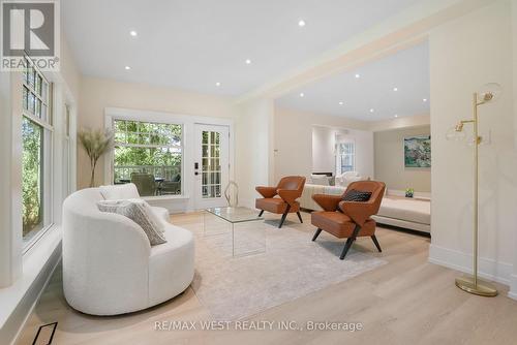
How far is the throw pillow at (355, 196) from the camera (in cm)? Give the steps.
Edges: (343, 194), (371, 196)
Physical span ≈ 36.9 cm
Span in pixels = √((371 − 343)² + (196 − 194)²) = 28 px
Focal length ≈ 240 px
Depth = focal length × physical span / span in pixels = 240 × 36.9 / 28 = 316.3 cm
